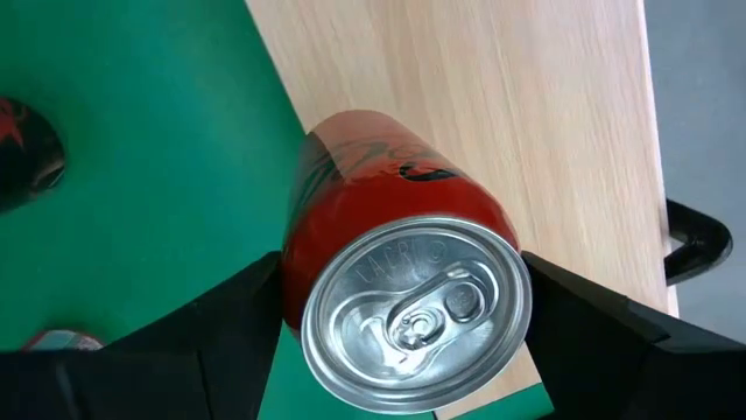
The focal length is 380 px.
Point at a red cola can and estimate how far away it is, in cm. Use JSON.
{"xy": [408, 287], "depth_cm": 8.2}
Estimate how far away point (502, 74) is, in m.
0.215
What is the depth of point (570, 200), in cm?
24.7
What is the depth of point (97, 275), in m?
0.273
